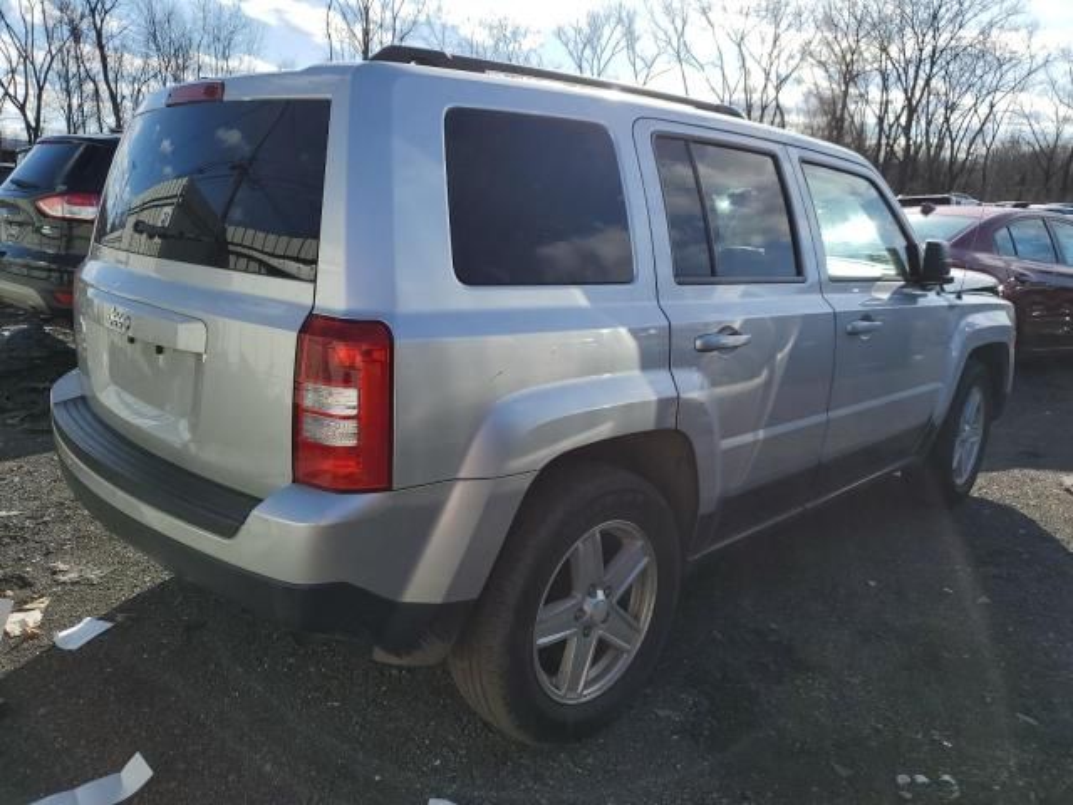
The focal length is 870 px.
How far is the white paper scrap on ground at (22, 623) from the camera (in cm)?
311.3
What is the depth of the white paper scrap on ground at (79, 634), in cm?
306.2
